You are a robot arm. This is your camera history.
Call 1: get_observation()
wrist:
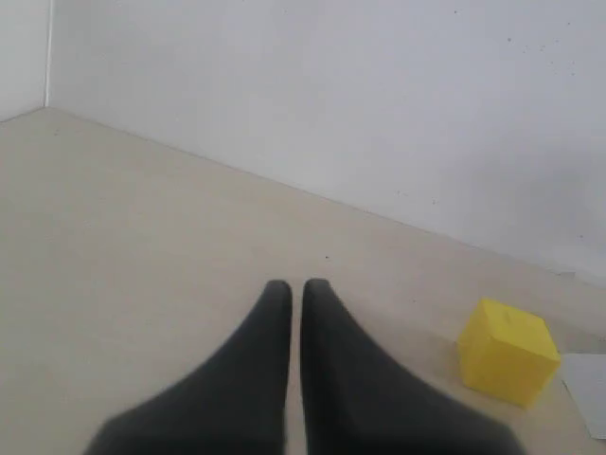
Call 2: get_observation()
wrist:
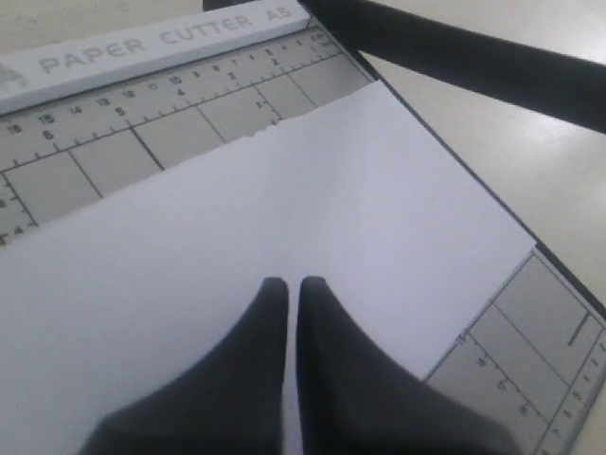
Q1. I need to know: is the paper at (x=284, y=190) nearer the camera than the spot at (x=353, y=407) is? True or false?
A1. False.

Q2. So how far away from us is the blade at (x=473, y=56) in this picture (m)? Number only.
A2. 0.195

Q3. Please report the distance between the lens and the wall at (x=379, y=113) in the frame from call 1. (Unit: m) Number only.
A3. 0.639

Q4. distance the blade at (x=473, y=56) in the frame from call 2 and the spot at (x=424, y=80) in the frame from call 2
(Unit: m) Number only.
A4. 0.112

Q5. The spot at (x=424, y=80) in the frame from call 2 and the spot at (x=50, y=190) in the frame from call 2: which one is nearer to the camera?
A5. spot at (x=50, y=190) in the frame from call 2

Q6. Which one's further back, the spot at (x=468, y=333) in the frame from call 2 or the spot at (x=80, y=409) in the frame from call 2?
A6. spot at (x=468, y=333) in the frame from call 2

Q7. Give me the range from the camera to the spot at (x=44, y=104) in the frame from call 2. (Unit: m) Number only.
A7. 0.160

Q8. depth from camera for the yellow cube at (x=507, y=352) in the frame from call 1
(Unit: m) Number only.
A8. 0.400

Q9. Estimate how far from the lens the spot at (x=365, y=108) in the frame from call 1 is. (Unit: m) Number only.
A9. 0.639

